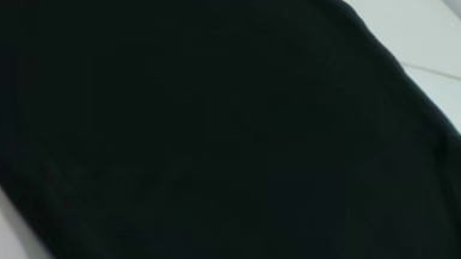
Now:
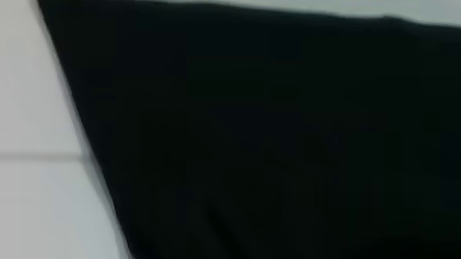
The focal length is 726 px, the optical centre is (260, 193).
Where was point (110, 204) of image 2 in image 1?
out of view
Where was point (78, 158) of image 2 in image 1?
out of view
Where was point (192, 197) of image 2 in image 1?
out of view
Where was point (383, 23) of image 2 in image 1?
out of view
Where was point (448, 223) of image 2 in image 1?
[134, 27]
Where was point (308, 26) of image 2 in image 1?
out of view
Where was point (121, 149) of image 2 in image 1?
out of view
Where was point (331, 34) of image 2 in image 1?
out of view
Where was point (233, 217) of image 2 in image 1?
out of view
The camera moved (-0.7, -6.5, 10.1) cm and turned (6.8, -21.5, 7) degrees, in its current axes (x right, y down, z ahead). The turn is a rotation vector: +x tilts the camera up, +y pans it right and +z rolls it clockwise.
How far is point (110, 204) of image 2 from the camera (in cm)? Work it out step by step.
Match in image 1: out of view, so can't triangulate
Depth by eye ≈ 31.4 cm
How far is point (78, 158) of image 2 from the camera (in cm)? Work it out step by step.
Match in image 1: out of view, so can't triangulate
Depth by eye ≈ 33.4 cm
